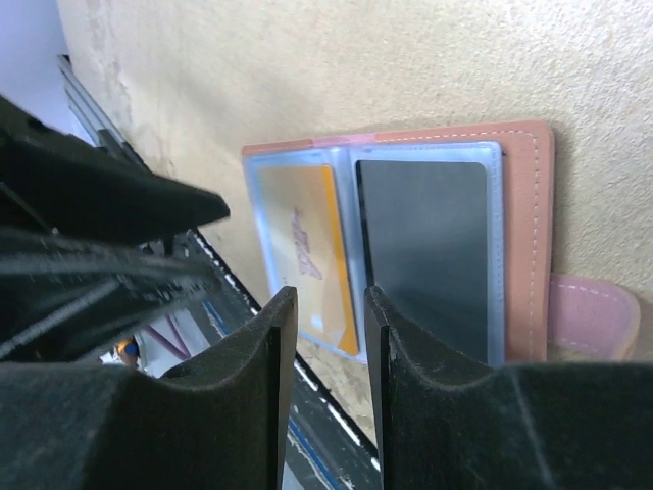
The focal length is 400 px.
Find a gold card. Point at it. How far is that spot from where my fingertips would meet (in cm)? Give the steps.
Where the fingertips would meet: at (330, 293), depth ~ 15.0 cm
Gold card: at (298, 194), depth ~ 17.5 cm
Forward = object depth - fingertip depth = 17.5 - 15.0 = 2.5 cm
Right of the fingertips ~ -1.4 cm
Down from the fingertips ~ -4.0 cm
Distance = sqrt(forward**2 + right**2 + down**2) = sqrt(2.5**2 + (-1.4)**2 + (-4.0)**2) = 4.9 cm
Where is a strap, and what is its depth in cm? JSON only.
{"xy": [593, 313], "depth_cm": 10.4}
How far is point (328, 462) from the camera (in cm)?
25.9
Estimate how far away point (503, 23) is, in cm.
10.0
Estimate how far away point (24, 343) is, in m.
0.145
